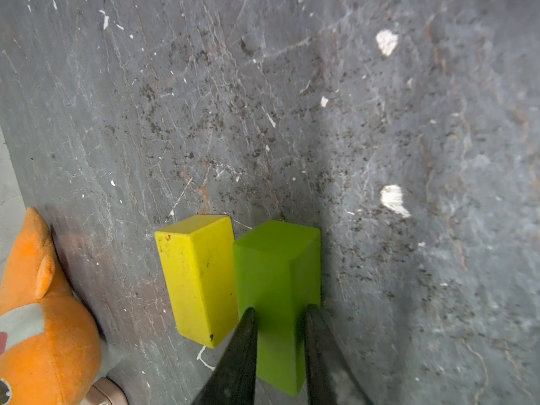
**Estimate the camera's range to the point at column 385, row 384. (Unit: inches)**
Approximately 4.1 in.

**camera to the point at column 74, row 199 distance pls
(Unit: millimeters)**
Depth: 250 mm.

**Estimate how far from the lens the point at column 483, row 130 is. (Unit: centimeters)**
I'd say 6.5 cm.

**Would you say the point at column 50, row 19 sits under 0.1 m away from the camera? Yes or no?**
No

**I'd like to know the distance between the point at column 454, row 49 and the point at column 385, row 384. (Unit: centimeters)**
Somewhere around 12.8 cm.

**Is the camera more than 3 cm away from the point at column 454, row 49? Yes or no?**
Yes

